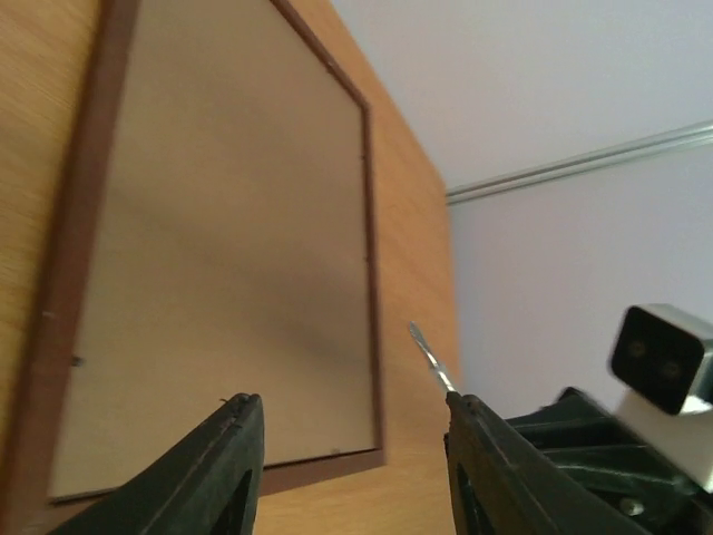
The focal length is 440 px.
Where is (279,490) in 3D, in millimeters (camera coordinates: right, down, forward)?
(-51, 158, 302)

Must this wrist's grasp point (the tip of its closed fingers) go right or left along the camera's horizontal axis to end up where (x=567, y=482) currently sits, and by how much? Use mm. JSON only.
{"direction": "right", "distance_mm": 29}

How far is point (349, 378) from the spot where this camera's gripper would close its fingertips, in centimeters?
33.0

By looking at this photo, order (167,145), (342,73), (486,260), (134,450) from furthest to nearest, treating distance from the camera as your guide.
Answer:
(486,260) > (342,73) > (167,145) > (134,450)

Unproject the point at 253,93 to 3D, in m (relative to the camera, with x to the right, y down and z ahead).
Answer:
(-0.085, -0.146, 0.370)

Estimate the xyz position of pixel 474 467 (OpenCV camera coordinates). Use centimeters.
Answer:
(2.2, 3.8, 8.0)

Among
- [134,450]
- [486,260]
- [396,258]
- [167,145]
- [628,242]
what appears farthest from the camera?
[486,260]

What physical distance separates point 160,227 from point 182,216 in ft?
0.06

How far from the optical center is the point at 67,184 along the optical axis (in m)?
0.22

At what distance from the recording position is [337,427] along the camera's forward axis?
1.251 feet

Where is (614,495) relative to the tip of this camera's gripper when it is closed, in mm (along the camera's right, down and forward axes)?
(108, 62, 83)

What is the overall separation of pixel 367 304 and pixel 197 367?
243 mm

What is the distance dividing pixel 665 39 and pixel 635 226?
0.31m

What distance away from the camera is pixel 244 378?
0.29 m

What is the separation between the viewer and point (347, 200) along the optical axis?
487 mm

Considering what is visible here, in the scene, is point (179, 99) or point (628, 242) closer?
point (179, 99)

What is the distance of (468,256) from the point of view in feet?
2.93

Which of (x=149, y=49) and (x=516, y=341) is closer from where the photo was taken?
(x=149, y=49)

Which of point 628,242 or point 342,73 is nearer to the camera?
point 342,73

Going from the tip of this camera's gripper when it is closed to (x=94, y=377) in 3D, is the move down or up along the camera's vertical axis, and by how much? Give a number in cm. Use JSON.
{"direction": "down", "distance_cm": 2.1}

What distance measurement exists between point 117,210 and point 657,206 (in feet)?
2.78

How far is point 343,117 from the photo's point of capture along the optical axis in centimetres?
52.1

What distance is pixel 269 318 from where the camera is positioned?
32.9 centimetres

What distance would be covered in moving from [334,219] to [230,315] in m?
0.19

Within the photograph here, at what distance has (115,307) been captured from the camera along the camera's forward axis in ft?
0.74

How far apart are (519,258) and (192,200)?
704 millimetres

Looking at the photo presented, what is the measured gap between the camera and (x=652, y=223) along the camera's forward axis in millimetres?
752
